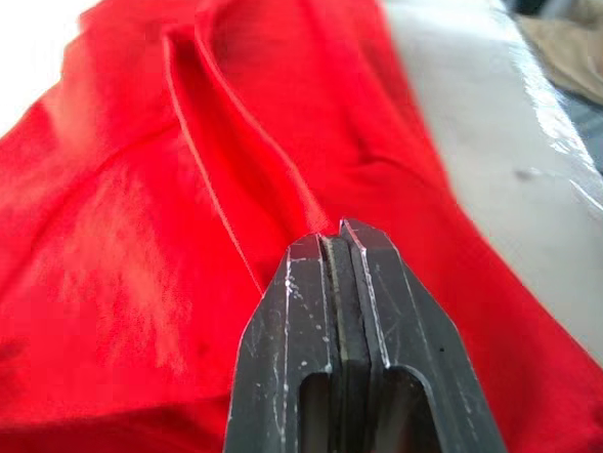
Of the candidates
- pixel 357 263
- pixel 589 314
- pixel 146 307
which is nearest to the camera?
pixel 357 263

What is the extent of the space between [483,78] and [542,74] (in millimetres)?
54

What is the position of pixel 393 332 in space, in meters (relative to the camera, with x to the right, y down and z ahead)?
(0.013, 0.015, 0.059)

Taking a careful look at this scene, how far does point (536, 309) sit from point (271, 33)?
183 millimetres

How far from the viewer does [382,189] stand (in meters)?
0.155

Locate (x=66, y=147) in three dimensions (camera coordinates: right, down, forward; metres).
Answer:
(-0.088, -0.030, 0.147)

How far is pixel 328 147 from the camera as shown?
0.165 metres

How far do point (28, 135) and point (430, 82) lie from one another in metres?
0.208

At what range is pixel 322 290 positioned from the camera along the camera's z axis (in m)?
0.066

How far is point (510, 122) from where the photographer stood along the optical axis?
0.226 meters

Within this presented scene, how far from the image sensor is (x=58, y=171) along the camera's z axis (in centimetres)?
14.0

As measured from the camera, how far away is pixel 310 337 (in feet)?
0.191

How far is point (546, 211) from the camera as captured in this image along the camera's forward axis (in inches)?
7.14

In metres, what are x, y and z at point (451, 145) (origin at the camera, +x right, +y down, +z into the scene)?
(0.074, -0.040, 0.198)

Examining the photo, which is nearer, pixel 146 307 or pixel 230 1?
pixel 146 307

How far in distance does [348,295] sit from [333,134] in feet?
0.384

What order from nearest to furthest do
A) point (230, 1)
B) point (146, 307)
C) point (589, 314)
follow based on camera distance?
point (146, 307) → point (589, 314) → point (230, 1)

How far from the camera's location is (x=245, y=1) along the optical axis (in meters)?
0.232

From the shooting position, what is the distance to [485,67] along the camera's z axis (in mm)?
267

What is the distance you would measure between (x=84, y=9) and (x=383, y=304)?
0.760 ft

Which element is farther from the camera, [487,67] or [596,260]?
[487,67]

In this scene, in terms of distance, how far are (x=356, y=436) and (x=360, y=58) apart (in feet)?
0.614

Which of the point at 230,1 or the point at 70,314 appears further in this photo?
the point at 230,1
